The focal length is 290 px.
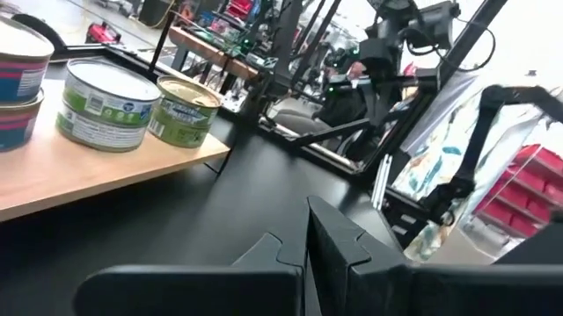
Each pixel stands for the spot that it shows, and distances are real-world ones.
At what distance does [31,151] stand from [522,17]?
3158mm

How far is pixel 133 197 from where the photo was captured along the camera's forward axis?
0.315 m

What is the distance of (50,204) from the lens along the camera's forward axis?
21.6 cm

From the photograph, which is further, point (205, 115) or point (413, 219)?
point (413, 219)

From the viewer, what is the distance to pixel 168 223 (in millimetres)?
308

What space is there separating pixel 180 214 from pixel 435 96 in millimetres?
704

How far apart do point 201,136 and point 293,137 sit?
1.321ft

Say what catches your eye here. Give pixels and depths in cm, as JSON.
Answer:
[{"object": "board", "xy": [79, 172], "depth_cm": 24.8}]

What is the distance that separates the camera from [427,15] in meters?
0.460

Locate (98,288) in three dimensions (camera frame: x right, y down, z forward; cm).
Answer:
(-2.3, 1.6, 3.4)

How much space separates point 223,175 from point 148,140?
136 millimetres

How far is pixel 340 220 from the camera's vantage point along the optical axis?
82 mm

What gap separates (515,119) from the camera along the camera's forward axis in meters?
2.494

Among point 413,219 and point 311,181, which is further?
point 413,219

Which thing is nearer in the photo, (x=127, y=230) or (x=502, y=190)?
(x=127, y=230)

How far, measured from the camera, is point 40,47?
0.719 ft

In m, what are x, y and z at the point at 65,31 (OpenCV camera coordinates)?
(-2.074, -1.234, 2.680)

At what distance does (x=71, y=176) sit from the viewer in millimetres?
239
